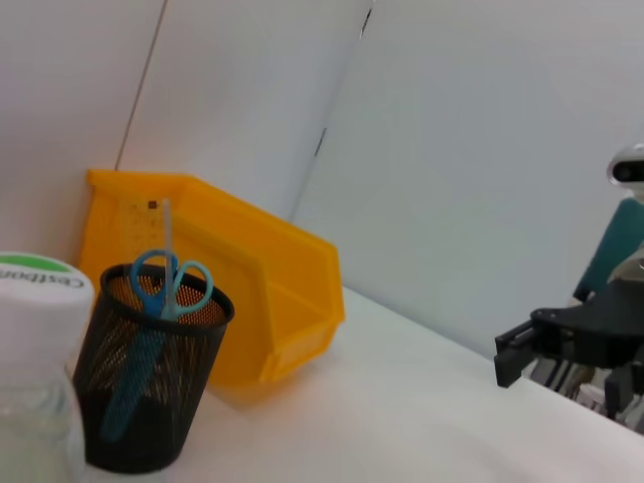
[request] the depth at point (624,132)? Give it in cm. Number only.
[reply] 75.2
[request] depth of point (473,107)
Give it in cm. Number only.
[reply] 80.7
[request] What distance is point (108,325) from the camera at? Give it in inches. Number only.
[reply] 13.6
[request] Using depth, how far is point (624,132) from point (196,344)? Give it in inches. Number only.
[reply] 24.7
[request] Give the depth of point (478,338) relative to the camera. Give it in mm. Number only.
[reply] 840
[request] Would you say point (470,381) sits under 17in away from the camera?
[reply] no
